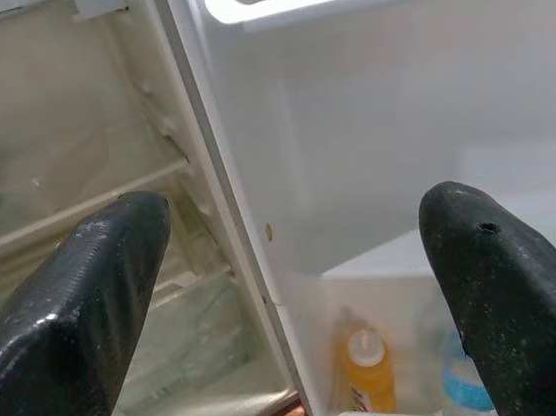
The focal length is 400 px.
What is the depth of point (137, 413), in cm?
60.2
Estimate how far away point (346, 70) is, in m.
0.274
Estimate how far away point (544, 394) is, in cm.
6.1
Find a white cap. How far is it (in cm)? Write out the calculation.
Location: (366, 349)
Edge pixels: (366, 329), (366, 366)
Apparent span = 366 - 329 = 37 px
Physical span ~ 3.7 cm
Depth = focal length * physical span / apparent span = 400 * 3.7 / 37 = 40.0 cm
